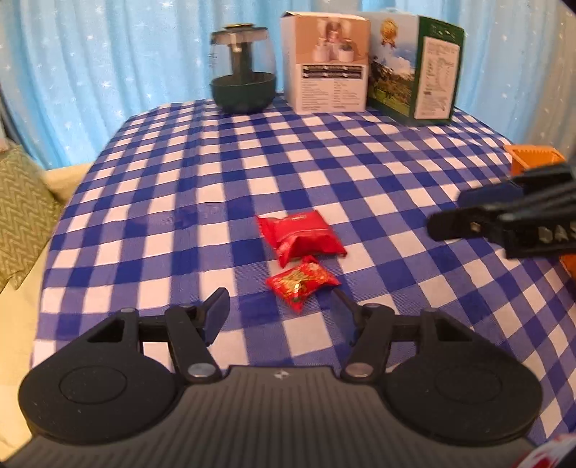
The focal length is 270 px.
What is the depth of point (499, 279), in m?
0.188
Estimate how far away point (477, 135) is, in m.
0.404
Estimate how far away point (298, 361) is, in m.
0.158
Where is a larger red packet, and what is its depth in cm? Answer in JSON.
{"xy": [301, 238], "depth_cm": 20.0}
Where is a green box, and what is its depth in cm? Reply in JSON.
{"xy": [418, 90], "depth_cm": 36.5}
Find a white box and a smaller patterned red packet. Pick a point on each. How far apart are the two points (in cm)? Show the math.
White box: pixel (326, 86), depth: about 41.9 cm
Smaller patterned red packet: pixel (301, 284), depth: about 18.3 cm
Difference across the image: about 29.2 cm
Depth difference = 41.9 - 18.3 = 23.6 cm
Straight-line distance = sqrt(difference across the image^2 + depth difference^2) = sqrt(29.2^2 + 23.6^2) = 37.5 cm
